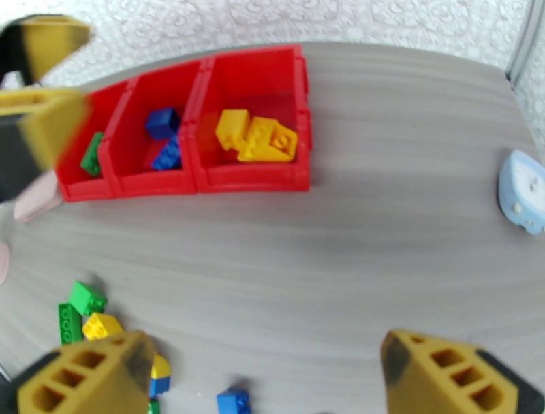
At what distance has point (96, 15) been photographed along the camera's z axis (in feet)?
1.27

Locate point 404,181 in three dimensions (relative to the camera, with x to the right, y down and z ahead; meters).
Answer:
(0.151, -0.031, 0.294)

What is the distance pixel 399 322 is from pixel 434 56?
426 millimetres

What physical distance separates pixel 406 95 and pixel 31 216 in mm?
667

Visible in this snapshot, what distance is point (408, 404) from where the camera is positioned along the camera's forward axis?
0.07m

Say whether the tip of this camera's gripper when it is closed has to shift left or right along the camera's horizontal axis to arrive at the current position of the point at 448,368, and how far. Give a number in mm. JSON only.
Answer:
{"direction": "right", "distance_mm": 48}

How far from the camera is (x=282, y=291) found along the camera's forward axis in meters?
0.27

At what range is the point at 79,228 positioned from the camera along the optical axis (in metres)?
0.36

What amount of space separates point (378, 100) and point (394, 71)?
0.256 ft

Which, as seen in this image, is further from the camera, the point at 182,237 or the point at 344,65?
the point at 344,65

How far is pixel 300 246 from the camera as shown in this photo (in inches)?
11.38

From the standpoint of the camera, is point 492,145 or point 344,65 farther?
point 344,65

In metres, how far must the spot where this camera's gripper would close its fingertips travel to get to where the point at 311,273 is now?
0.19

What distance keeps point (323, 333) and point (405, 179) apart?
0.19 meters

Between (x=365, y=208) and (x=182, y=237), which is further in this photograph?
(x=182, y=237)

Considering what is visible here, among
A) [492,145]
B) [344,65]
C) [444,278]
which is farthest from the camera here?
[344,65]

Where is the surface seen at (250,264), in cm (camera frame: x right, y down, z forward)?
(-2.0, 5.7, 29.0)

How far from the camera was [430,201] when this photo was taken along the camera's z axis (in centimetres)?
27.9

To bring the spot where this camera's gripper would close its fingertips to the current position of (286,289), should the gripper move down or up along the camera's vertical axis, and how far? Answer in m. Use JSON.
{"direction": "down", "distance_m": 0.031}

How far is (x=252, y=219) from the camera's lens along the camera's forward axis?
31.1 centimetres

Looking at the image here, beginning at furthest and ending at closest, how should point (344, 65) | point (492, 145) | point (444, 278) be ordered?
point (344, 65) → point (492, 145) → point (444, 278)

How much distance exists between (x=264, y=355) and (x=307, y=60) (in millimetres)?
411

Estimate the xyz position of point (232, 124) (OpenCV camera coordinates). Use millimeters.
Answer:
(-44, -99, 325)

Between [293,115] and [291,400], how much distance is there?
0.33 metres

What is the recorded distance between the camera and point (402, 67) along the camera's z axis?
0.37 meters

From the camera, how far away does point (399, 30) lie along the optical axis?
1.244 feet

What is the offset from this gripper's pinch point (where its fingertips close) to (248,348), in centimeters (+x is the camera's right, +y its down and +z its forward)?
(-2.4, 8.9, 16.6)
